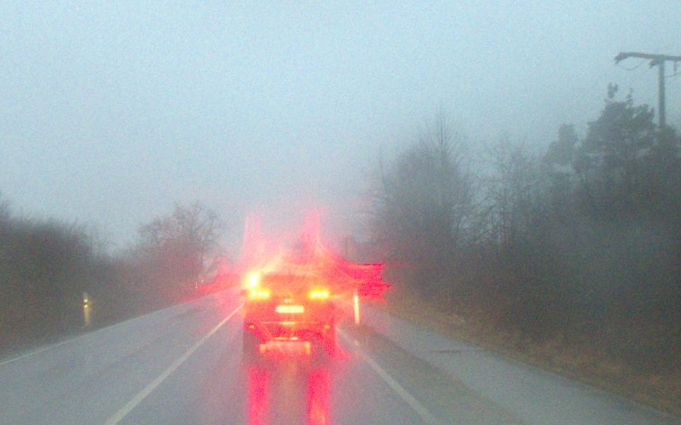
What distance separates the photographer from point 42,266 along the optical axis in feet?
162

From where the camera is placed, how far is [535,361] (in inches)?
929

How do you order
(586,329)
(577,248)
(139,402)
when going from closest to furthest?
(139,402), (586,329), (577,248)

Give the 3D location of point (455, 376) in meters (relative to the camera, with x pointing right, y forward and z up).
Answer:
(1.92, 19.91, -2.63)

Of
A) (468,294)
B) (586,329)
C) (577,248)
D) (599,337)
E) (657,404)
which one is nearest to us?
(657,404)

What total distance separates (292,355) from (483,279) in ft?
68.9

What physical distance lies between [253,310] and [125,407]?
8.63 m

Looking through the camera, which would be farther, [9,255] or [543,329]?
[9,255]

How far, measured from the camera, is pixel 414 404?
46.9 feet

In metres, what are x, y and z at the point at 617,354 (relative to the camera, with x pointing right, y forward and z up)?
(5.33, 22.89, -2.62)

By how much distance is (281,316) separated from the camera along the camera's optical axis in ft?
69.9

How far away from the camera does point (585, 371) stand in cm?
2234

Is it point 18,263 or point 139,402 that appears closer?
point 139,402

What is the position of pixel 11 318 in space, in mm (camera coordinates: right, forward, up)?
(-11084, 39565, -3423)

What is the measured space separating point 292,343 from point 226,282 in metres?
1.61

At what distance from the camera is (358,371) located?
21.4 meters

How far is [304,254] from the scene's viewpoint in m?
21.4

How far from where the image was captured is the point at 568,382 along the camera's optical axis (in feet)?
70.0

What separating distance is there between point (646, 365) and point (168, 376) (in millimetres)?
8678

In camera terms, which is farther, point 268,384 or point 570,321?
point 570,321

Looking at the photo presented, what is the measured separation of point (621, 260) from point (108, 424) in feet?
124

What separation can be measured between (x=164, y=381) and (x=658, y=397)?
697 cm

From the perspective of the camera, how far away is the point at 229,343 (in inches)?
834
